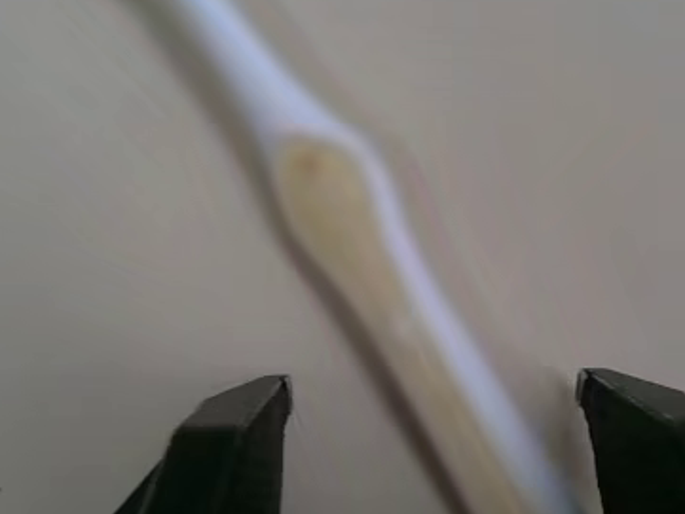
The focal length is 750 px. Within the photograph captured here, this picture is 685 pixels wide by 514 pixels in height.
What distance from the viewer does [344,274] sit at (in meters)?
0.103

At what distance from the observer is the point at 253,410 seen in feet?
0.262

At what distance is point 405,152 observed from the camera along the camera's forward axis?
0.108m

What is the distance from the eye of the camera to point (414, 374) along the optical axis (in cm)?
9.8

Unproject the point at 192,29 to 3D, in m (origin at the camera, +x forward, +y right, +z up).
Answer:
(0.116, -0.022, 0.033)

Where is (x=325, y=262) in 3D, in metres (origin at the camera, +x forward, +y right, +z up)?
(0.104, -0.002, -0.001)

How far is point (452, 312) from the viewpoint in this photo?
0.100m

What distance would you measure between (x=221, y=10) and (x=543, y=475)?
0.081 m

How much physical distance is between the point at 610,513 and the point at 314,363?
4.3 centimetres

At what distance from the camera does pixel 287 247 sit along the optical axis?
4.21 inches

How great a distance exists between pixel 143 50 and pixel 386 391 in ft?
0.206

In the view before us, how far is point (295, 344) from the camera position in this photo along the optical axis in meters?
0.102

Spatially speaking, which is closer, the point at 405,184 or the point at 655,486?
the point at 655,486

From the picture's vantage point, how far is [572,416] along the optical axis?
0.095 m

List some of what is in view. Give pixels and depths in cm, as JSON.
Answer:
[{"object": "toothbrush", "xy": [380, 289], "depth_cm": 10.1}]
